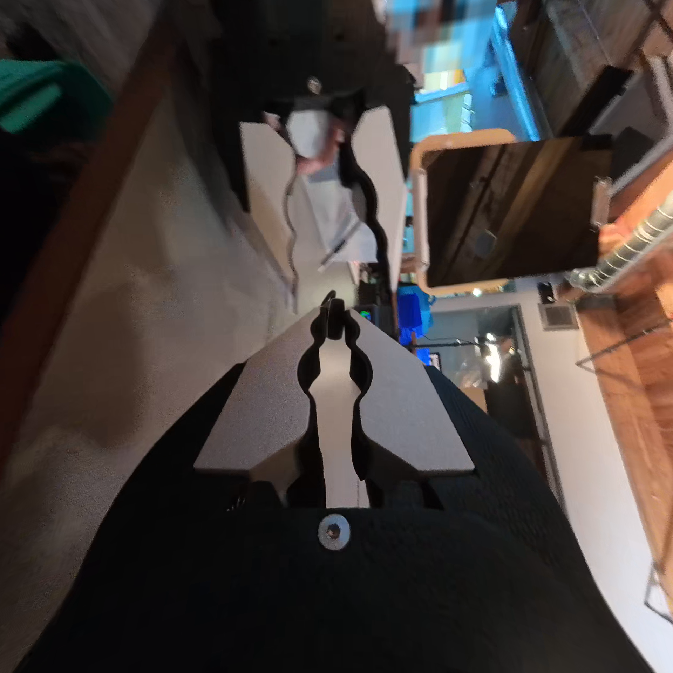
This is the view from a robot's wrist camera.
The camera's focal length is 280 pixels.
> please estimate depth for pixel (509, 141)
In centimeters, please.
61.2 centimeters
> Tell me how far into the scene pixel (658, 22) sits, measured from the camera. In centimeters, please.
272.7 centimeters
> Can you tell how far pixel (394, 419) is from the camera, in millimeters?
76 millimeters
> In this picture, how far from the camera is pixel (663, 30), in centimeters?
268.6 centimeters
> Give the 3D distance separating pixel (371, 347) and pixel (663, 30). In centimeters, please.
497.3 centimeters
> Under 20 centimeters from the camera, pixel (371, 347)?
Yes
